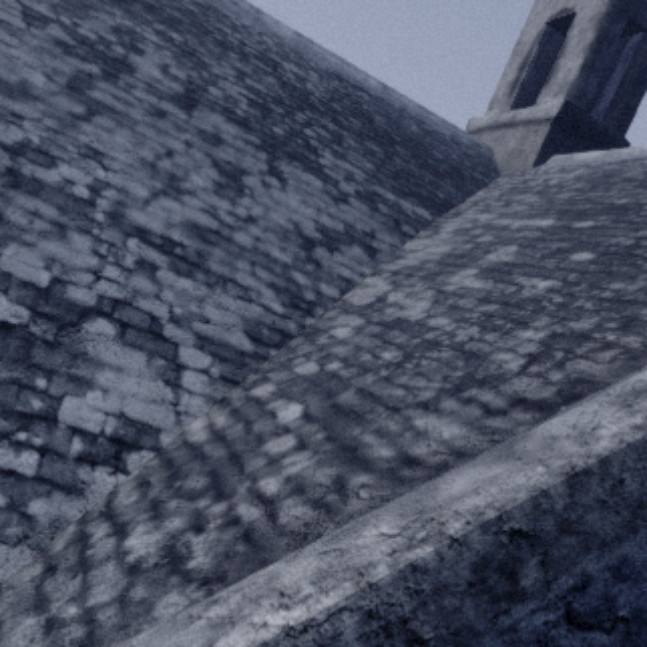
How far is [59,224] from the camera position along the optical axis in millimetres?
4335

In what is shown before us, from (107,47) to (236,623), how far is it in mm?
5544

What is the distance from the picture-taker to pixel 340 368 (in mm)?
4202

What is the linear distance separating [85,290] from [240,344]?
1.17 meters

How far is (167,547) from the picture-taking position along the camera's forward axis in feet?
9.19

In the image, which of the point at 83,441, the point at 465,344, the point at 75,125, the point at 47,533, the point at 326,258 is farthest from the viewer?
the point at 326,258

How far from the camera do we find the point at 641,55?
9.45 metres

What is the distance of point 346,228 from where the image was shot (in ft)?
20.9

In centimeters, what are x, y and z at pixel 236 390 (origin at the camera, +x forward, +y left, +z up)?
(437, 62, -47)

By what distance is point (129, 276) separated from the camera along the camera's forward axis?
4.44 meters

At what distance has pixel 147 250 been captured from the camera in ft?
15.4

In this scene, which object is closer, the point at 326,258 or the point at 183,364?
the point at 183,364

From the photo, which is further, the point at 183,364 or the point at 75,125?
the point at 75,125

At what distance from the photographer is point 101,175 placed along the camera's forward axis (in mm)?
4841

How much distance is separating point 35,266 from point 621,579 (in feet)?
11.8

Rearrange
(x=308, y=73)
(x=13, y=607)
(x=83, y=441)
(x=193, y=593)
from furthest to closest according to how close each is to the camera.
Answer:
1. (x=308, y=73)
2. (x=83, y=441)
3. (x=13, y=607)
4. (x=193, y=593)

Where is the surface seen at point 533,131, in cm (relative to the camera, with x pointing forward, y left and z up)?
(921, -273, 253)

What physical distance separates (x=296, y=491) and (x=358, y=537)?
33.2 inches

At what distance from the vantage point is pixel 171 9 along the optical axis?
276 inches

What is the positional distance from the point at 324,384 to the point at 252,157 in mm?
2935

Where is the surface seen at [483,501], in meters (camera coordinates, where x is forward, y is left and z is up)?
(2.19, -0.52, -0.60)

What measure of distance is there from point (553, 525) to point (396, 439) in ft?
3.48

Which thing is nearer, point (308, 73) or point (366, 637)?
point (366, 637)
